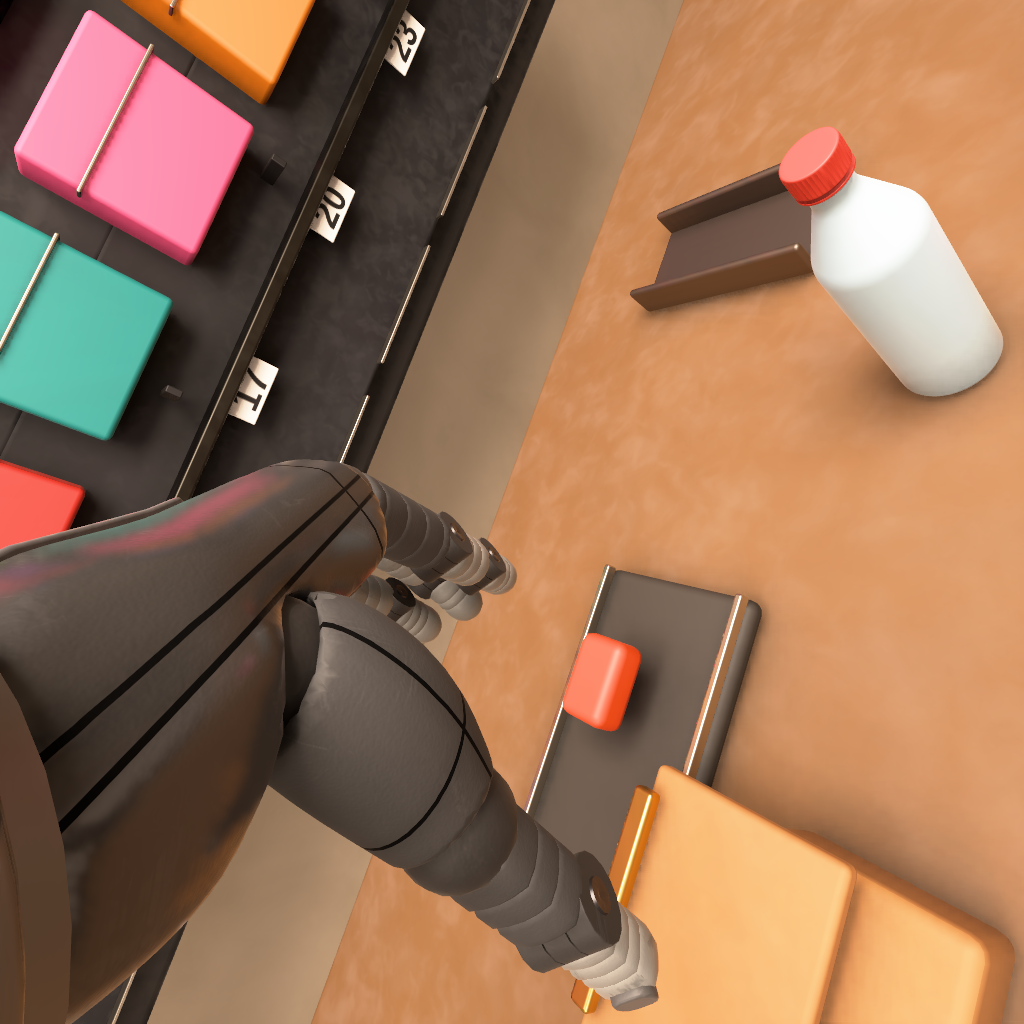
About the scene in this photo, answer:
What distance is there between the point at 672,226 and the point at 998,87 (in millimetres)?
268

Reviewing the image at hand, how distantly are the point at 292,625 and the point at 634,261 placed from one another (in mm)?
701

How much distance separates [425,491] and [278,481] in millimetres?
1813

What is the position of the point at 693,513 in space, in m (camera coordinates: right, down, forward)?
(0.148, 0.001, 0.496)

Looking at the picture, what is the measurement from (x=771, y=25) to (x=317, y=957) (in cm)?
235.7

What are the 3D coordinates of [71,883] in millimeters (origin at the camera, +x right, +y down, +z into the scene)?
(-33, 28, 45)

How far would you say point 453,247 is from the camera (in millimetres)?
1128

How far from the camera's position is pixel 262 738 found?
0.064 meters

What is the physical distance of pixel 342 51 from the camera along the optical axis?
36.83 inches

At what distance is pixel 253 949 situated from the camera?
5.608 ft

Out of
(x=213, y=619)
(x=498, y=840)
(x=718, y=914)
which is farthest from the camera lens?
(x=718, y=914)

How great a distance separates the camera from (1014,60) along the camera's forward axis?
42.4cm

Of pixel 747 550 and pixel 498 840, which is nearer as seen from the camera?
pixel 498 840

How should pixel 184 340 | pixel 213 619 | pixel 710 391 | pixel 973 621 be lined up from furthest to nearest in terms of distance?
1. pixel 184 340
2. pixel 710 391
3. pixel 973 621
4. pixel 213 619

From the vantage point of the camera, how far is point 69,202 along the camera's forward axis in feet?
2.504

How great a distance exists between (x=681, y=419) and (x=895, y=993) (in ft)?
1.329

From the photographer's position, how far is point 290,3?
32.63 inches

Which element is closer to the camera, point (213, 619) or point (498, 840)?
point (213, 619)

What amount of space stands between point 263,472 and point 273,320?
0.915 m

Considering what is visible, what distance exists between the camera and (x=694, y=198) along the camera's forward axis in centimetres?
58.9

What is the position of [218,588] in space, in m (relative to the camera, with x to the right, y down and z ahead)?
(-0.032, 0.008, 0.066)

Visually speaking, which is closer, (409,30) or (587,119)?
(409,30)

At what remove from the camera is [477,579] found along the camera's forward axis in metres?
0.164
